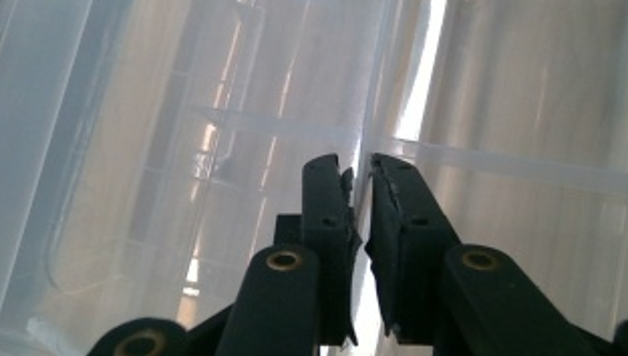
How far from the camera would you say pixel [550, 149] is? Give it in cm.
It's roughly 26.0 cm from the lens.
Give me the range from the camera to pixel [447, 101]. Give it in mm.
Maybe 281 mm.
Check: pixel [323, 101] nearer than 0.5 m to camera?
Yes.
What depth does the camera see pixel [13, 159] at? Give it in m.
Looks like 0.370 m.
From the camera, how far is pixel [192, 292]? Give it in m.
0.310 m, roughly.
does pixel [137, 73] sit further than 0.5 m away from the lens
No.
